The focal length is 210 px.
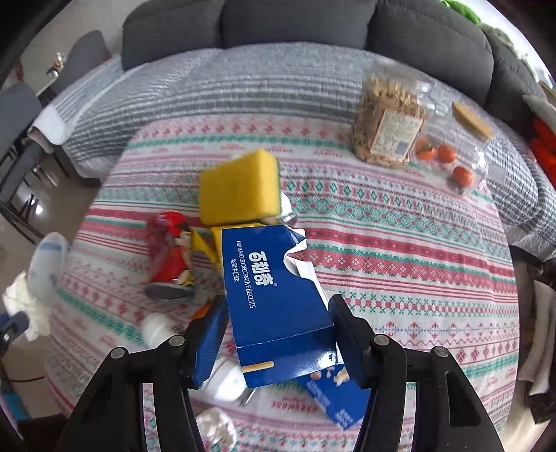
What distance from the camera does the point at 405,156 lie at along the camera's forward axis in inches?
9.99

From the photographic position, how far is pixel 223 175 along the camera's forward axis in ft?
0.645

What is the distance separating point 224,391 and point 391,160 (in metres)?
0.338

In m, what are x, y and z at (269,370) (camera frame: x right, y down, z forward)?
(-0.005, 0.061, 0.092)

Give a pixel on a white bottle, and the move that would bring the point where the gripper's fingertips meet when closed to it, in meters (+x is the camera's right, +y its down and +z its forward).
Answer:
[156,330], offset (-0.107, 0.037, 0.023)

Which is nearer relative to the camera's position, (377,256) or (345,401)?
(345,401)

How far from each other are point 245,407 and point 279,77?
1.613 ft

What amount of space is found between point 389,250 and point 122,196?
38.2 cm

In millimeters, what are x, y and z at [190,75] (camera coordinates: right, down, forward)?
(-234, -442, 397)

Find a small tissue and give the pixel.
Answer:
(215, 427)

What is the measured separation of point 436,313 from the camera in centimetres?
18.0

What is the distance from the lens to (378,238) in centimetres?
22.3

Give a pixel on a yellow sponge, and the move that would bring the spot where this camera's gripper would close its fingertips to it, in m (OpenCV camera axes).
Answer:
(240, 187), offset (-0.037, -0.087, 0.057)

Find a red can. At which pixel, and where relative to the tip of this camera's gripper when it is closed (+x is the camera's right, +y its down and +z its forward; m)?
(170, 253), offset (-0.098, -0.029, 0.045)

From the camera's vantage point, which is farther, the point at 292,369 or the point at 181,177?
the point at 181,177

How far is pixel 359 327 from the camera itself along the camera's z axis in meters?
0.085

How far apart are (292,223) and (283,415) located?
191 millimetres

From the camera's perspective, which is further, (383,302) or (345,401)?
(383,302)

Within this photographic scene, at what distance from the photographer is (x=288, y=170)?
273 millimetres

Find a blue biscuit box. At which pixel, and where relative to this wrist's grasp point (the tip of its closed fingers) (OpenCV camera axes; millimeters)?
(271, 284), offset (-6, -14, -10)

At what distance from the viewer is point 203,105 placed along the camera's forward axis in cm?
34.6

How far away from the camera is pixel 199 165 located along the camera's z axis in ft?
0.932
